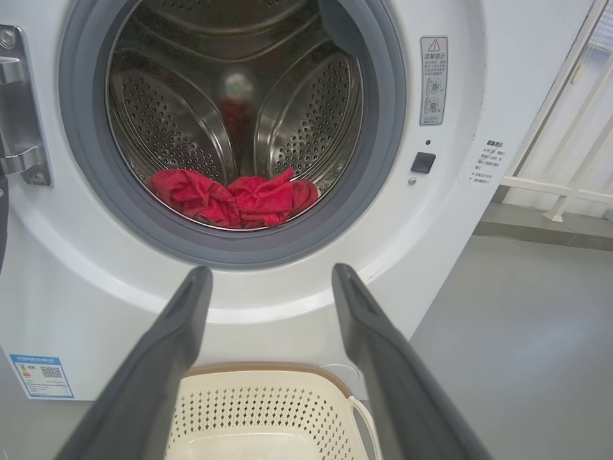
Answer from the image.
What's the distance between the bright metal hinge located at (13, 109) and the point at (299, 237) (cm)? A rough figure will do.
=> 31 centimetres.
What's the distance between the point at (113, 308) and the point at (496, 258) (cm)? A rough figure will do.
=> 143 centimetres.
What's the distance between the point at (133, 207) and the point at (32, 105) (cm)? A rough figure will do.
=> 13 centimetres.
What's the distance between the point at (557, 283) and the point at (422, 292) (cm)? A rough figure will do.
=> 127 centimetres.
